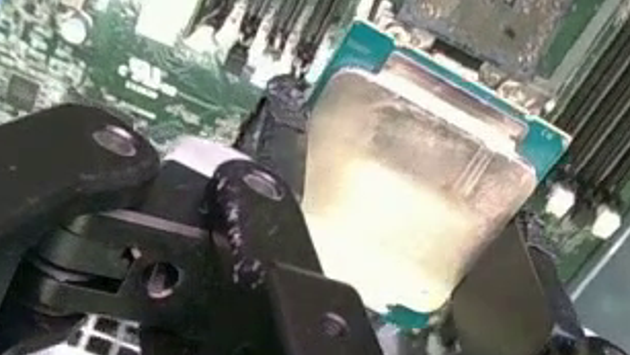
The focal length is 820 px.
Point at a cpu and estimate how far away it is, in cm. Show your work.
Pixel: (409, 195)
Edges: (307, 129), (494, 236)
Size in the image = sqrt((494 - 307)**2 + (236 - 129)**2) = 215 px
Real size ~ 4.0 cm
Depth = focal length * real size / size in the image = 820 * 4.0 / 215 = 15.3 cm
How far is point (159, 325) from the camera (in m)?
0.107
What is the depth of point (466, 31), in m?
0.268
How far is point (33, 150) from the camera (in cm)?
9.4
